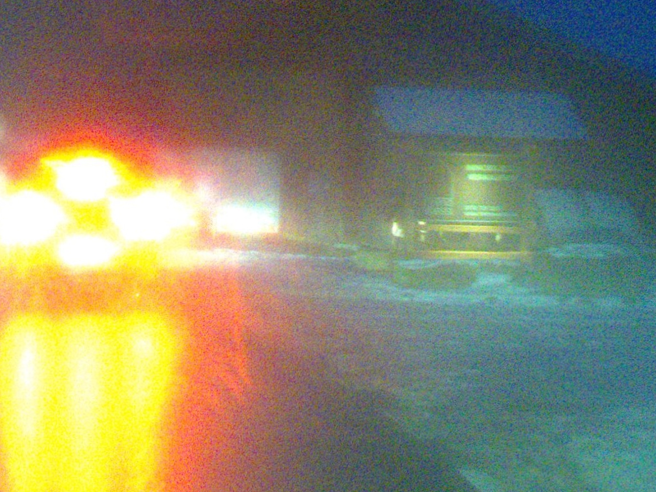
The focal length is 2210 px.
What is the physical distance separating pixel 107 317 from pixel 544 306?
513 centimetres

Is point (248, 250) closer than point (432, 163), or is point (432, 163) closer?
point (432, 163)

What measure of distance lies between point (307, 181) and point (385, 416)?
41.7m

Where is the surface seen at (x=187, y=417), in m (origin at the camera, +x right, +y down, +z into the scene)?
(-0.88, 1.07, 13.91)

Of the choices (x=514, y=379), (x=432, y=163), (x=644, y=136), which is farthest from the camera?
(x=644, y=136)

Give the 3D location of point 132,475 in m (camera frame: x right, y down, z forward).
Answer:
(-1.00, 1.16, 11.31)

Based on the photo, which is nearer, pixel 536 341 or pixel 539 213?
pixel 536 341

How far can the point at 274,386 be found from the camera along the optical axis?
52.9 ft

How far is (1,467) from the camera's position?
11436mm

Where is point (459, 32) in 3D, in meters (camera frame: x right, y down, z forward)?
(2.75, -4.46, 46.43)

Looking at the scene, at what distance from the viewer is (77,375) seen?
2568 cm

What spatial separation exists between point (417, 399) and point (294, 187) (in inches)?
1603

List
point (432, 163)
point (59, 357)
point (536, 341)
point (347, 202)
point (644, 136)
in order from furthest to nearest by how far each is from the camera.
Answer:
1. point (347, 202)
2. point (644, 136)
3. point (432, 163)
4. point (59, 357)
5. point (536, 341)

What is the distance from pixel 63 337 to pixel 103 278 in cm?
83

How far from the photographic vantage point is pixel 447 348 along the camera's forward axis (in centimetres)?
1958

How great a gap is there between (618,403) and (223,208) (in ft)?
134

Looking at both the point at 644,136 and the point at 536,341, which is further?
the point at 644,136

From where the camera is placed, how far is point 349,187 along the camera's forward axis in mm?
53270

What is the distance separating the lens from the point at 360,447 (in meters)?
12.6

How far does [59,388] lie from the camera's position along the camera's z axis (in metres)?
25.7

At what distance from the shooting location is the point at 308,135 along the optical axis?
56.0m

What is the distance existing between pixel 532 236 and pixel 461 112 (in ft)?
7.70

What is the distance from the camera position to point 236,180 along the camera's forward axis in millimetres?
55371
